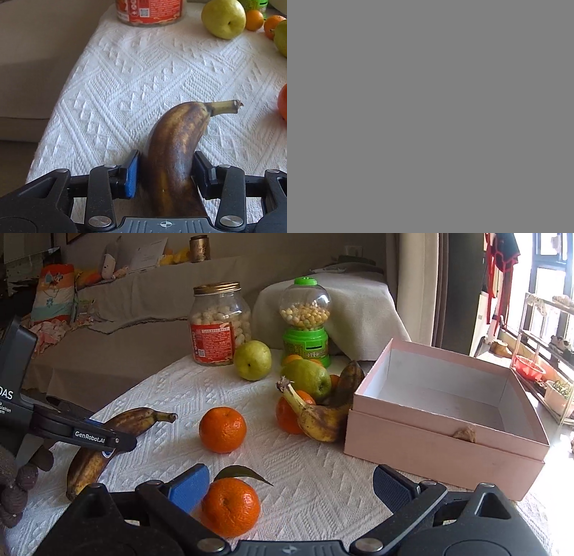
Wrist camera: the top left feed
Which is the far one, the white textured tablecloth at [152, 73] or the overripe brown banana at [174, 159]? The white textured tablecloth is more distant.
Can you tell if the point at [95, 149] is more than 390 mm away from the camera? No
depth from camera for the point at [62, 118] Close to 20.5 cm.
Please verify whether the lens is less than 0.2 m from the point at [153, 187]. Yes
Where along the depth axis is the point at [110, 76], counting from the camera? About 24.3 cm.
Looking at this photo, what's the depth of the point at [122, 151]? 17.8 cm.
